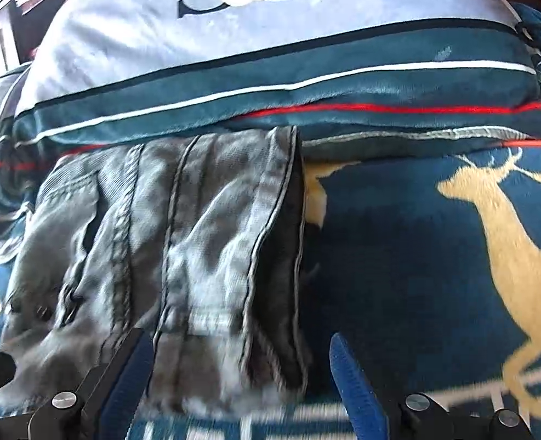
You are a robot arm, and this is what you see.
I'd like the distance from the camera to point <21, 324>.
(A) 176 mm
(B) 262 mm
(A) 176 mm
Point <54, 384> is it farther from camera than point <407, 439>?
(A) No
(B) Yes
(B) Yes
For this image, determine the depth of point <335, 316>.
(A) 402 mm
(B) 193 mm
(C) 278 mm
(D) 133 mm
(B) 193 mm
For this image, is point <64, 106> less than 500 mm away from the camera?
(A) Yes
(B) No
(A) Yes
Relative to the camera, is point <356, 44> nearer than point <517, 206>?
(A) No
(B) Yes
(A) No
